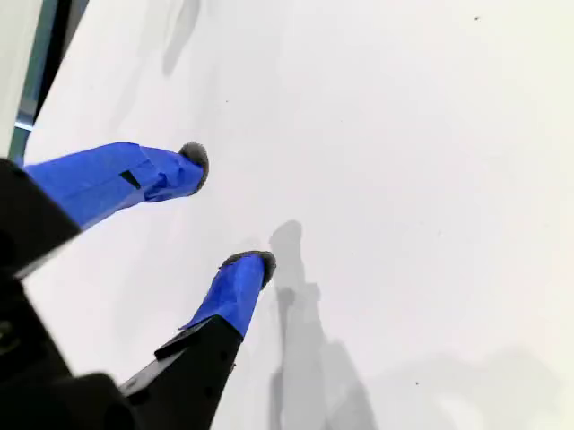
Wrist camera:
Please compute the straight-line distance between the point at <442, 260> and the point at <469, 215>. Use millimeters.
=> They're about 15 mm apart.
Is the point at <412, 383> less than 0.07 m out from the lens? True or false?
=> False.
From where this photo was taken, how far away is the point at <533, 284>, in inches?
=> About 4.0 in.
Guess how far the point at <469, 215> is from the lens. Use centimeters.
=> I'd say 11.5 cm.
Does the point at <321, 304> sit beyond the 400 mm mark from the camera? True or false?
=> False.
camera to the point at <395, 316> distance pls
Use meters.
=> 0.127 m from the camera.
